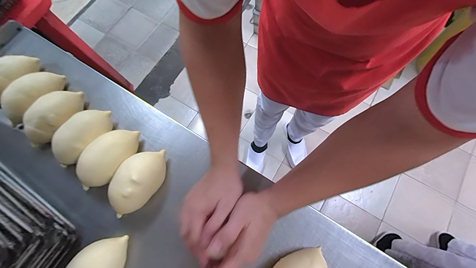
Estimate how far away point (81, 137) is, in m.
0.401
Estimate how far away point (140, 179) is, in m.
0.362
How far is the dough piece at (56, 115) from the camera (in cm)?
44.5
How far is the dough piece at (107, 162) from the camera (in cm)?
40.9
